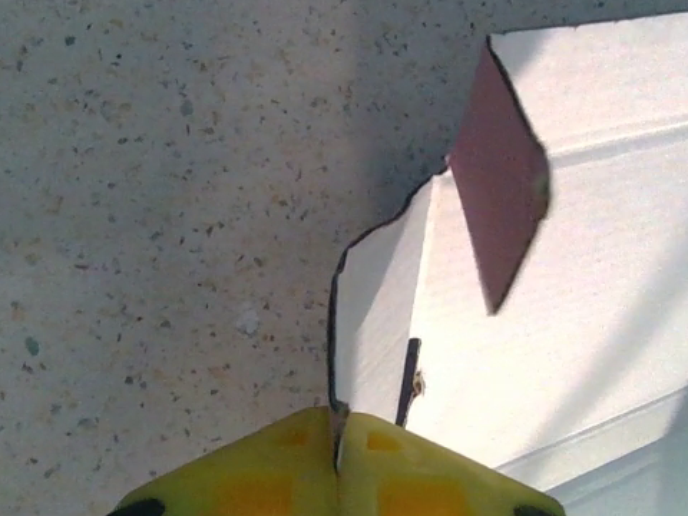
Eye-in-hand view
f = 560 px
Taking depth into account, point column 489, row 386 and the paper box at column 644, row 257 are 2.5 in apart.
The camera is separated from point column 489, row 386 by 7.2 in.
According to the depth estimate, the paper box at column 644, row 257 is 7.1 in from the camera.
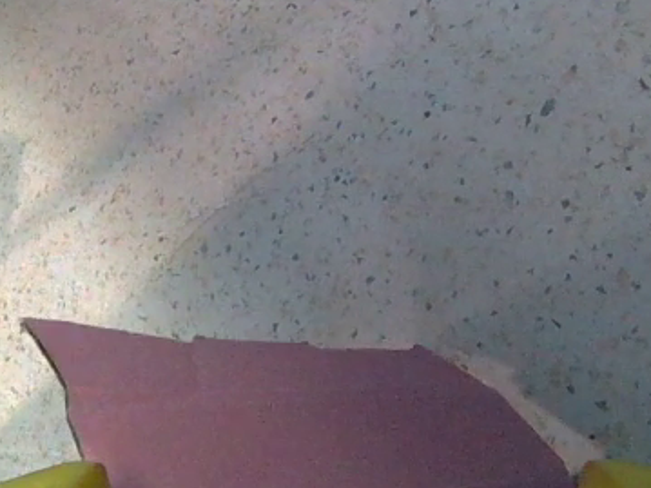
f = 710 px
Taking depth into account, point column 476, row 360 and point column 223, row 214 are 4.9 in apart.
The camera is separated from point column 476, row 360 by 8.1 in.
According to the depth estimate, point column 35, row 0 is 16.9 in from the camera.
